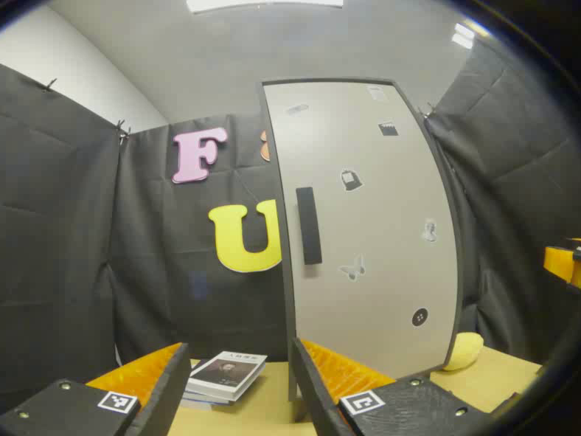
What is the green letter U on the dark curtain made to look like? The letter U on the dark curtain is yellow rather than green.
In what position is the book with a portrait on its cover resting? Lying flat, cover up
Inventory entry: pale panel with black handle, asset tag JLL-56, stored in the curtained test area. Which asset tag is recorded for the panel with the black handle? The recorded asset tag is JLL-56.
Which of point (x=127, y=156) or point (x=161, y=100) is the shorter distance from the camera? Of point (x=127, y=156) and point (x=161, y=100), the lower depth value goes to point (x=127, y=156).
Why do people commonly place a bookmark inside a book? People use a bookmark to find the page at which they stopped reading.
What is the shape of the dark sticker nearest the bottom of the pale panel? Round, like a button
